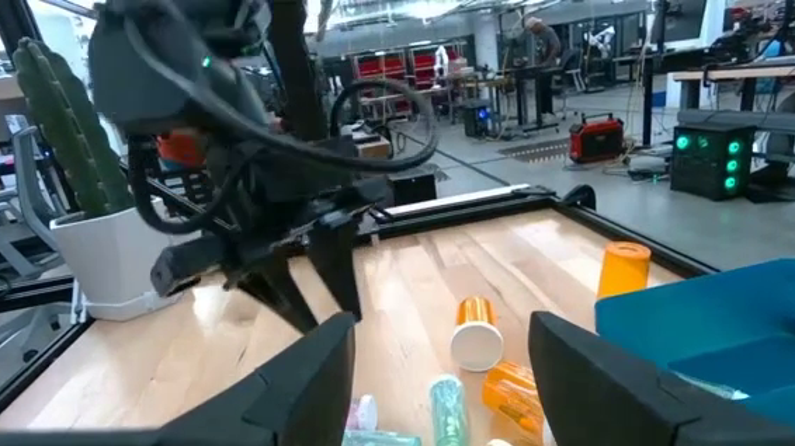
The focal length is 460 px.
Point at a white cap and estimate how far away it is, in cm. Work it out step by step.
Location: (475, 345)
Edges: (451, 346), (502, 346)
Size in the image = 502 − 451 = 51 px
True size ≈ 4.3 cm
Depth = focal length × true size ÷ size in the image = 460 × 4.3 ÷ 51 = 38.8 cm
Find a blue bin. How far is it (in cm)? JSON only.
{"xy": [750, 328], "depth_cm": 38.0}
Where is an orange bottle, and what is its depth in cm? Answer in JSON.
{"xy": [510, 387], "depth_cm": 32.2}
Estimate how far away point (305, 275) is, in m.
0.67
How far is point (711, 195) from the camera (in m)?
3.36
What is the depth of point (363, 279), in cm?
62.8
